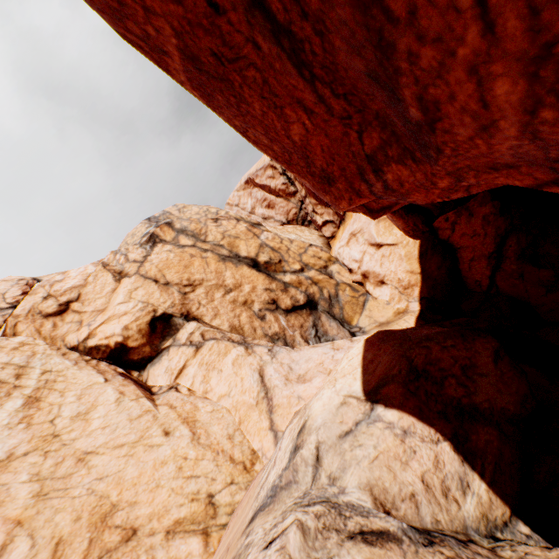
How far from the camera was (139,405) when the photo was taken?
10992mm

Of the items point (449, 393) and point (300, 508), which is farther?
point (449, 393)

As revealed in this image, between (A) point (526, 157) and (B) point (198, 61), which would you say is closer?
(A) point (526, 157)

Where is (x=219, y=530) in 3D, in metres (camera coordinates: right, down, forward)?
(-1.61, 6.76, 7.53)

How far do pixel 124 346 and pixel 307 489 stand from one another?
548 inches

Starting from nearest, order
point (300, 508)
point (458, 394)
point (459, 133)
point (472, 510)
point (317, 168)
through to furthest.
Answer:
1. point (459, 133)
2. point (317, 168)
3. point (300, 508)
4. point (472, 510)
5. point (458, 394)

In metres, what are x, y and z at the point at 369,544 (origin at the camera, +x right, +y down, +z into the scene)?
(1.19, 3.49, 3.68)

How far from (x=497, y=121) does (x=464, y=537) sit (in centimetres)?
569

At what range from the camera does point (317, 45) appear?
1850 mm

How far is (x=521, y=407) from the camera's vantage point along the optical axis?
556cm

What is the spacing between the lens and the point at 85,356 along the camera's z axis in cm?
1441

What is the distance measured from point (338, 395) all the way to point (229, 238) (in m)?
18.3

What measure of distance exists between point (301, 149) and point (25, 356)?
1637 cm

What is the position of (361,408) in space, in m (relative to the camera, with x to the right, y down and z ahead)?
(1.53, 2.41, 5.23)

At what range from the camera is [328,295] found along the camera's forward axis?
853 inches

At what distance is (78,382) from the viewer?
40.4 ft

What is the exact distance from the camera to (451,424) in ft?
16.7

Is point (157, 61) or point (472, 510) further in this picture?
point (472, 510)

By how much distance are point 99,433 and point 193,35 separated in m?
12.2

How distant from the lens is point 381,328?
65.1ft

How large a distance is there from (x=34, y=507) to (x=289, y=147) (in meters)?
11.1

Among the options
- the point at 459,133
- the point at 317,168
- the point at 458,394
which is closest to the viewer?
the point at 459,133

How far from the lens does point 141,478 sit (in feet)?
28.0
